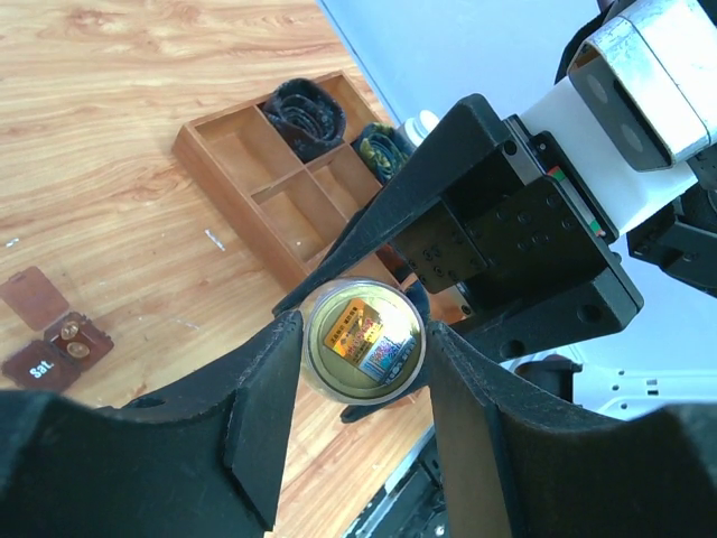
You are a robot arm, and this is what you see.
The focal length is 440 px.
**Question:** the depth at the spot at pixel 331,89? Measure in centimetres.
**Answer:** 56.7 centimetres

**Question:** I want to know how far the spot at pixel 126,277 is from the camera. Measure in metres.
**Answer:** 0.364 metres

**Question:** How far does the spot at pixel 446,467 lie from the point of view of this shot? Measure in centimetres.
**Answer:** 10.9 centimetres

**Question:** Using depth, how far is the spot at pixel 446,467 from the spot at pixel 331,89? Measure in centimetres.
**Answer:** 54.5 centimetres

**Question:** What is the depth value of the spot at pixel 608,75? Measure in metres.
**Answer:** 0.117 metres

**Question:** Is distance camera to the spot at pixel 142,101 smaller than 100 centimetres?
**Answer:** yes

